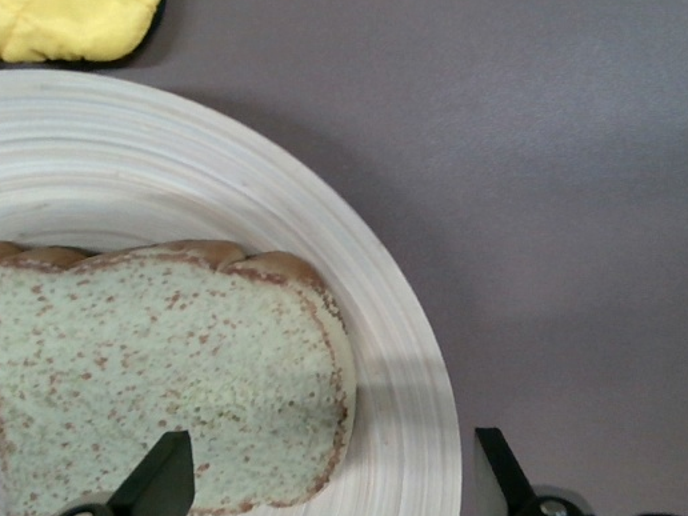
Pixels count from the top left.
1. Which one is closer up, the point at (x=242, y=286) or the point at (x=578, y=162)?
The point at (x=242, y=286).
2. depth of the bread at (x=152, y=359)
About 198 millimetres.
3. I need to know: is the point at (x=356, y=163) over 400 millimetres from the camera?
No.
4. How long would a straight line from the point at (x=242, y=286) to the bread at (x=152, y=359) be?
About 47 millimetres.
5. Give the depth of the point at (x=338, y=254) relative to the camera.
About 190 millimetres.
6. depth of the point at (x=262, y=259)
About 191 millimetres.
